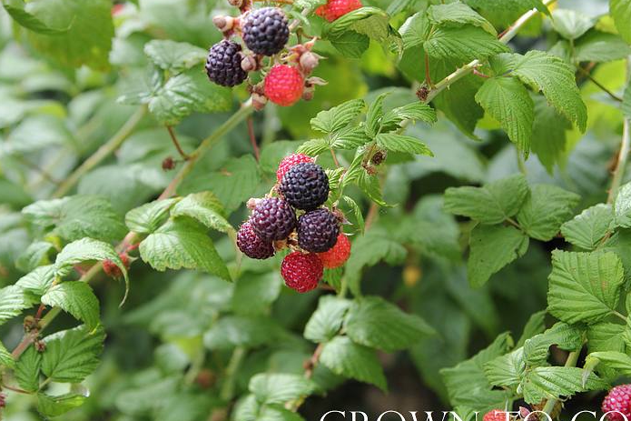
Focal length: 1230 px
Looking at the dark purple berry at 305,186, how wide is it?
13 mm
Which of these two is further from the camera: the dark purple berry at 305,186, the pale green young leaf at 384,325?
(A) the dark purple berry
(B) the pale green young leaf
B
